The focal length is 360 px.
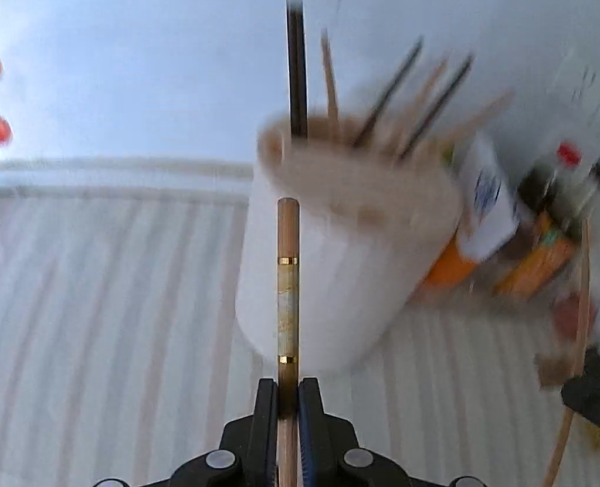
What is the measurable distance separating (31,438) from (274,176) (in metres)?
0.325

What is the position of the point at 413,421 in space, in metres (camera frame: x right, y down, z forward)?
(0.118, 0.178, 0.321)

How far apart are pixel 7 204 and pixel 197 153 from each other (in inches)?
12.09

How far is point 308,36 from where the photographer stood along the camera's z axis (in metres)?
0.312

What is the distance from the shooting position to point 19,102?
330 millimetres

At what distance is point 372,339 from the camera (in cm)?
30.6

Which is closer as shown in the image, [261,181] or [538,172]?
[261,181]

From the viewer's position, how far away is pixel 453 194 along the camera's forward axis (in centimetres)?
23.7

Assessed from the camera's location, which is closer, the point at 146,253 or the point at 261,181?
the point at 261,181

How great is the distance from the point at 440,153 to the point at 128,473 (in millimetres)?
372

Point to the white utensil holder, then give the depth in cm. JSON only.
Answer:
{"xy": [341, 272], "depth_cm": 20.6}

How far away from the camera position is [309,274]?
215mm

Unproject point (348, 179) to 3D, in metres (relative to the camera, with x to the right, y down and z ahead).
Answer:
(0.030, -0.040, 0.219)

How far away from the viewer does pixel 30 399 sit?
256mm

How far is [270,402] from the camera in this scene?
10.0 cm

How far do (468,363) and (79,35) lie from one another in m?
0.575

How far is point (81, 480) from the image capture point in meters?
0.223

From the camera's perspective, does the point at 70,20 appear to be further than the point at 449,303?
No
